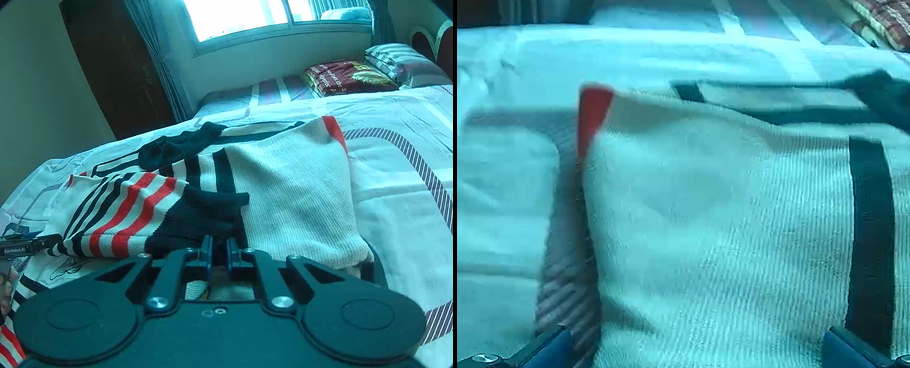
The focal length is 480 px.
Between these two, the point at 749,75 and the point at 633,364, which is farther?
the point at 749,75

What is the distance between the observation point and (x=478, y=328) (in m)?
0.15

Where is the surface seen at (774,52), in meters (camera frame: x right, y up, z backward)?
(0.068, 0.100, -0.347)

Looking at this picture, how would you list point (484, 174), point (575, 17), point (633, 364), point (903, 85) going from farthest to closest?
point (575, 17)
point (903, 85)
point (484, 174)
point (633, 364)

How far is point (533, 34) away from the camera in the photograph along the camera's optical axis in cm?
36.1

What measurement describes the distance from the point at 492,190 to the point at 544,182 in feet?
0.08

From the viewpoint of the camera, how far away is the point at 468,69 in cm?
31.4

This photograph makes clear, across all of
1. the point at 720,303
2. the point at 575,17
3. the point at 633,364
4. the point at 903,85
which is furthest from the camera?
the point at 575,17

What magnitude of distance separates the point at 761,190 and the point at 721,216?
0.02 meters

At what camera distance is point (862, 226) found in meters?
0.17

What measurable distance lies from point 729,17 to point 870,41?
0.42 metres

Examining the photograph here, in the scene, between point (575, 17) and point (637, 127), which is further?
point (575, 17)

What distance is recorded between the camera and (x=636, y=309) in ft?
0.47

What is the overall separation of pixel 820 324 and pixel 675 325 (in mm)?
47

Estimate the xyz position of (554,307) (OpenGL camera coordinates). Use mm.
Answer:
(-47, -44, -164)

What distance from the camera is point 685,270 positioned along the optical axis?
6.04 inches

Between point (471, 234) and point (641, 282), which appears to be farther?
point (471, 234)

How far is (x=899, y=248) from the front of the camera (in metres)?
0.17

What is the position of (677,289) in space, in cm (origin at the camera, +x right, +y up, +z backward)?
(-0.2, -3.3, -14.8)

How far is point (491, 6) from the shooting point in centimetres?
154.7

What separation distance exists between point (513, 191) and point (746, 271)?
11.7 cm

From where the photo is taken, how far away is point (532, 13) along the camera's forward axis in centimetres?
145.3

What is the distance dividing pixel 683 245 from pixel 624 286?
0.03 m
